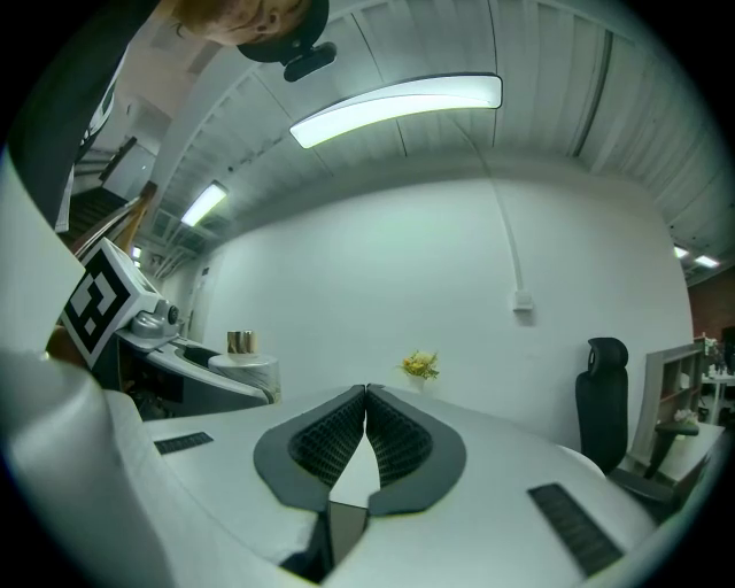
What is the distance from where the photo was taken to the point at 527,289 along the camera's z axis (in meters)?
0.661

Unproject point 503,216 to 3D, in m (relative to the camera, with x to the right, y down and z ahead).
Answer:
(0.774, -0.442, 0.793)

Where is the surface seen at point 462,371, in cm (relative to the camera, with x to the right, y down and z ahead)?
(42.3, 35.3, 68.6)

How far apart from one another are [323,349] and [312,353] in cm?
7.9

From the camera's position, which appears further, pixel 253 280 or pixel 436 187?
pixel 253 280

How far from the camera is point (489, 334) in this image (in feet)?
2.245

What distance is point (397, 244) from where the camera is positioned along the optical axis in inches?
38.77

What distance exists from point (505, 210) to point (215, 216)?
331.0cm

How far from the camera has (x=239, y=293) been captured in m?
1.464

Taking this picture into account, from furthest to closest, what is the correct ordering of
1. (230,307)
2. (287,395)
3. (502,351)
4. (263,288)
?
(230,307) > (263,288) > (287,395) > (502,351)

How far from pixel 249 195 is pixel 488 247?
239.5 centimetres

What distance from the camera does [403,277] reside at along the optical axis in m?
0.916

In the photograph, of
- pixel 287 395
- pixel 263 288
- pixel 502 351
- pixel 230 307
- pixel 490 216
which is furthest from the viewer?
pixel 230 307

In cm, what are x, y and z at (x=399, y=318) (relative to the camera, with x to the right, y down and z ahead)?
(15.6, 12.8, 86.2)

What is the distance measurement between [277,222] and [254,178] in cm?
58.2

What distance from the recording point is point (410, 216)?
3.307ft

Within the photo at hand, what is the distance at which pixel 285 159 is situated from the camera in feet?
4.070

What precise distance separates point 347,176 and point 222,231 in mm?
2281

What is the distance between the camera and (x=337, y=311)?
100.4 centimetres

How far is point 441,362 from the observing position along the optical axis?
0.731 metres

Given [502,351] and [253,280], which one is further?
[253,280]

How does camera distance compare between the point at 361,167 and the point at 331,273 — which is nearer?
the point at 331,273

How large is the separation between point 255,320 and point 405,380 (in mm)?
1225
